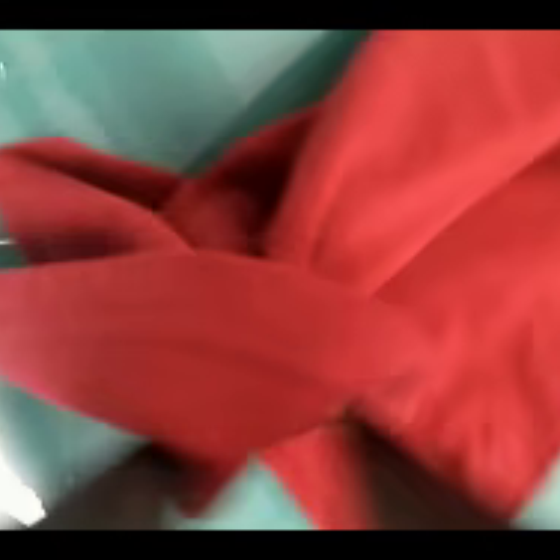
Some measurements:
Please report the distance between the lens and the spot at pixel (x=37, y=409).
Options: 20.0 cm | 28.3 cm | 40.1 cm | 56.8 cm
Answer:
28.3 cm
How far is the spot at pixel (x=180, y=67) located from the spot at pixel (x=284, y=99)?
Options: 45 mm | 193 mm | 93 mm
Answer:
45 mm
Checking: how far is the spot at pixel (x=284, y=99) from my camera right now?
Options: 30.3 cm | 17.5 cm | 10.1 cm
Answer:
30.3 cm
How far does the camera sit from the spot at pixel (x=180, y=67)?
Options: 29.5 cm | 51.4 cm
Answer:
29.5 cm
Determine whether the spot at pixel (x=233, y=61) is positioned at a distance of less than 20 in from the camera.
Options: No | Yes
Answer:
Yes
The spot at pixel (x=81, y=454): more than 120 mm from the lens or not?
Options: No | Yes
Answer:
Yes
